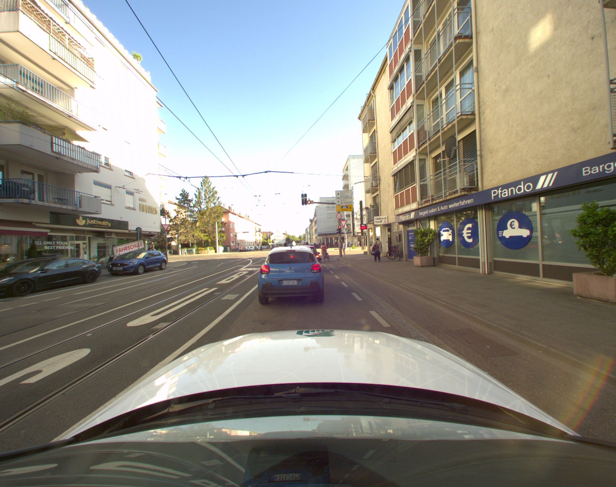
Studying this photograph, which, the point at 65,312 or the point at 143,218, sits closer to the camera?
the point at 65,312

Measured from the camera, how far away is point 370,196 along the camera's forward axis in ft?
70.3

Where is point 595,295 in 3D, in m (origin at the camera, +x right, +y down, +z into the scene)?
(5.54, 1.03, 4.51)

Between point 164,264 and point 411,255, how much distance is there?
18.1 metres

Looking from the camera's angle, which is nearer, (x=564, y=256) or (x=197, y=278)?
(x=564, y=256)

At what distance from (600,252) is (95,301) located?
1266 centimetres

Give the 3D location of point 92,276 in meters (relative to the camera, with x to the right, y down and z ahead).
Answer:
(-11.52, 1.80, 12.09)

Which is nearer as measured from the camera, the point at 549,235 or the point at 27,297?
the point at 549,235

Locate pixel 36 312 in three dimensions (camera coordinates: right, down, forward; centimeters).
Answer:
(-715, 180, 598)

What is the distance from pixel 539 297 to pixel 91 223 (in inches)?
933

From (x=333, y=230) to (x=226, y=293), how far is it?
223 ft

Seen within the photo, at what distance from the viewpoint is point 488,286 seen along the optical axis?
6.30m

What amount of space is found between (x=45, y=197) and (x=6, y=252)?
421cm

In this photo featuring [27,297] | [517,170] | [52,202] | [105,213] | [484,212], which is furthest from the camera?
[105,213]

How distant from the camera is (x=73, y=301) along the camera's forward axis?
7090 millimetres

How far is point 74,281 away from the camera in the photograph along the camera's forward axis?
1110 centimetres

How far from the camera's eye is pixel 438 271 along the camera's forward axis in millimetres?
9220

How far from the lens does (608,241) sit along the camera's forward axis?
14.6 ft

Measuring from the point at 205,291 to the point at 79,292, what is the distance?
5.89m

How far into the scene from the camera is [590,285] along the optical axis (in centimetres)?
458

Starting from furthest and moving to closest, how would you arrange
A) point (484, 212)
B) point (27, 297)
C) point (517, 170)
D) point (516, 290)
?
point (27, 297), point (484, 212), point (517, 170), point (516, 290)

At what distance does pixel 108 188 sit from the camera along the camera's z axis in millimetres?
17936

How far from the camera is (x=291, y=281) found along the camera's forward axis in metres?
5.64
